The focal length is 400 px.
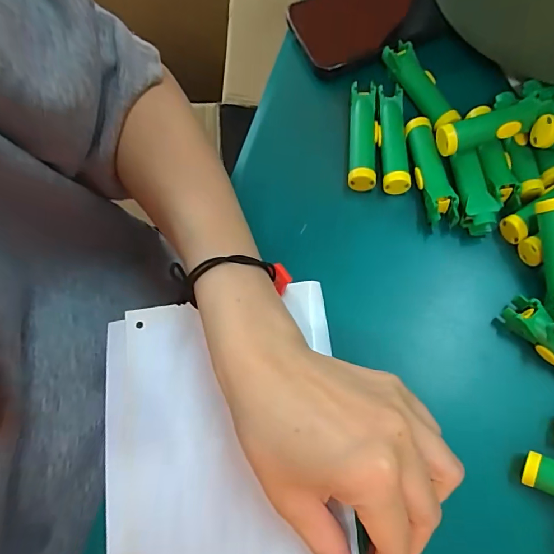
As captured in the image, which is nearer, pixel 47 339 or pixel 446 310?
pixel 446 310

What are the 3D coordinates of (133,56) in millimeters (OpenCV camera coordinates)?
(-81, -127, 274)

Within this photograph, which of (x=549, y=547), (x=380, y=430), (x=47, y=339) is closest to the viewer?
(x=380, y=430)

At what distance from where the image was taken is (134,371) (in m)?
0.275

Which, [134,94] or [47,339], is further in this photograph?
[47,339]

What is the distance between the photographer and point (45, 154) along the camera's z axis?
0.263 meters

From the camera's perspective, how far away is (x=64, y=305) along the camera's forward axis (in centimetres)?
32.7

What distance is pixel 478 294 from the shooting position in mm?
267

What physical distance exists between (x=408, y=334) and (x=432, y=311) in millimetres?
26

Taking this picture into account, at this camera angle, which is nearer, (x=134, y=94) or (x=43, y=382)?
(x=134, y=94)

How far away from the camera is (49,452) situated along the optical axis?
28.9 cm

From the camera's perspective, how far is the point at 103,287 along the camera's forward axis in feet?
1.194

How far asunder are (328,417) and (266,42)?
0.877 metres

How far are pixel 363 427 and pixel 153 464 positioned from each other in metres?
0.150

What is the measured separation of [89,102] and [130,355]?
149mm

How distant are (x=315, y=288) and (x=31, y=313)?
20.1 centimetres

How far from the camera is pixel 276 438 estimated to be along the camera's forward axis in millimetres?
171

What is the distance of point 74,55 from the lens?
0.803ft

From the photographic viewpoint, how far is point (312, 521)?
179 mm

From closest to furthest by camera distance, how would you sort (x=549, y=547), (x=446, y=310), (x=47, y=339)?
1. (x=549, y=547)
2. (x=446, y=310)
3. (x=47, y=339)

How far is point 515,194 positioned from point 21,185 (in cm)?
30.4

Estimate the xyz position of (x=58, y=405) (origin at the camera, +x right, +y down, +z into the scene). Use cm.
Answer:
(-15.1, 9.4, 30.0)

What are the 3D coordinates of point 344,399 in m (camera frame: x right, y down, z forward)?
(0.032, 0.057, 0.177)
